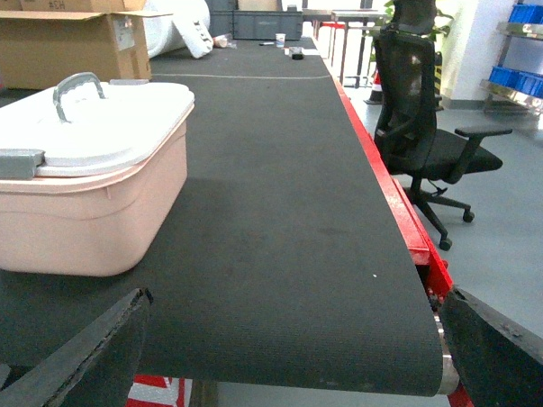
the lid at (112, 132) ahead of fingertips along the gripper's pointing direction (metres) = 0.304
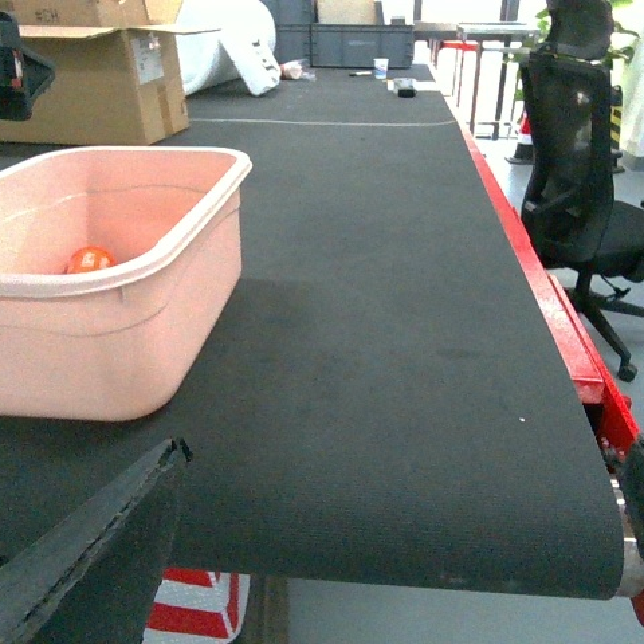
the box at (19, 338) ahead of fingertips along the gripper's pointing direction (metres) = 0.235
